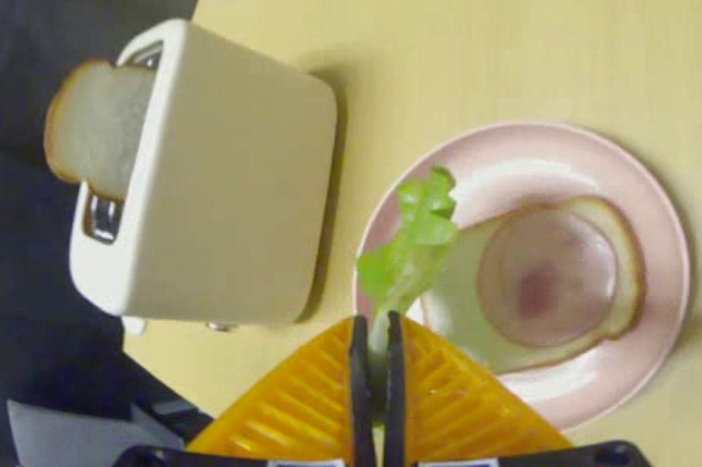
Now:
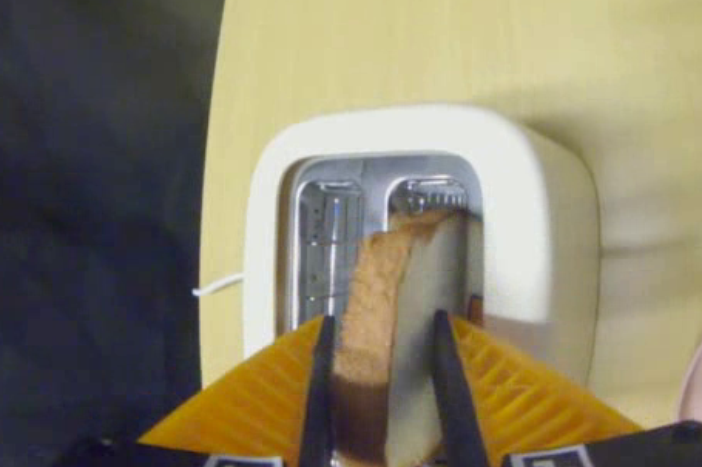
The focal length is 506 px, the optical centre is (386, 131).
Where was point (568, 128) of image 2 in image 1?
[338, 73]
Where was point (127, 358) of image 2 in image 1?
hidden
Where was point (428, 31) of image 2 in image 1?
[285, 18]
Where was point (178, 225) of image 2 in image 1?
hidden
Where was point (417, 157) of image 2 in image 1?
[147, 47]
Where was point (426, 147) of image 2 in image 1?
[149, 41]
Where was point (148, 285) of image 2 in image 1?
hidden
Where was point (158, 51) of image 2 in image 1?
hidden
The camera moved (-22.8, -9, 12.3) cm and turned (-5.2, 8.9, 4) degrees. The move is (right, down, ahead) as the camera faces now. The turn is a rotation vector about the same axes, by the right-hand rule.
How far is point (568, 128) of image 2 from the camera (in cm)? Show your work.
Same point in image 1: (338, 73)
Lens distortion: too large to triangulate
Depth ≈ 30.1 cm
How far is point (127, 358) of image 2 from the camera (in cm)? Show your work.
Same point in image 1: hidden, so can't triangulate
Depth ≈ 59.7 cm
